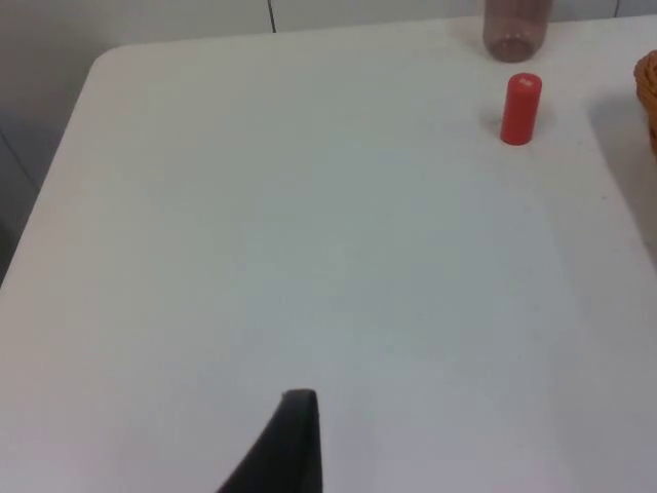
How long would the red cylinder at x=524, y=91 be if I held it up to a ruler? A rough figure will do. About 67 millimetres
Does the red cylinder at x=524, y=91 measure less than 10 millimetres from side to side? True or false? False
